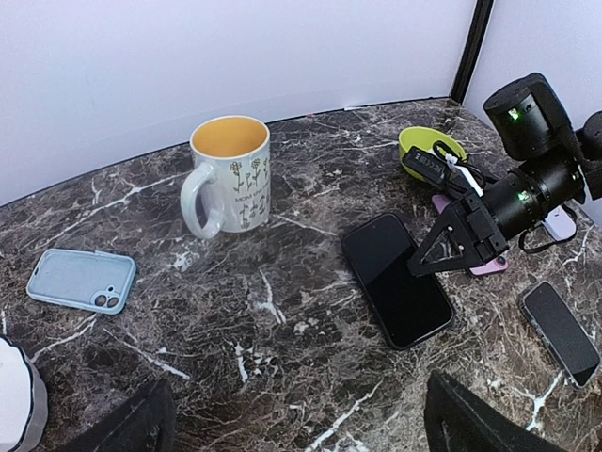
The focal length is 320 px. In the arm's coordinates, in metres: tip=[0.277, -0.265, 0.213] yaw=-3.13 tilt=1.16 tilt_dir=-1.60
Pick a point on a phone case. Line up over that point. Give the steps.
Phone case: pixel (85, 280)
Where the gripper would land: (283, 444)
Gap right in the picture ≈ -0.244 m
Gap up in the picture ≈ 0.158 m
Picture right, in the arm's axes = (cos(yaw), sin(yaw)) = (cos(-3.13), sin(-3.13)) = (-1.000, -0.012)
Picture up, in the arm's axes = (-sin(yaw), cos(yaw)) = (0.012, -1.000)
Move = gap right · picture right + gap up · picture up = -0.244 · (-1.000, -0.012) + 0.158 · (0.012, -1.000) = (0.246, -0.155) m
Target = tip + move = (0.277, -0.265) + (0.246, -0.155) = (0.523, -0.420) m
Distance to move = √(0.246² + (-0.155)²) = 0.291 m
Lined up already (within 0.02 m)? 0.291 ≥ 0.02, so no
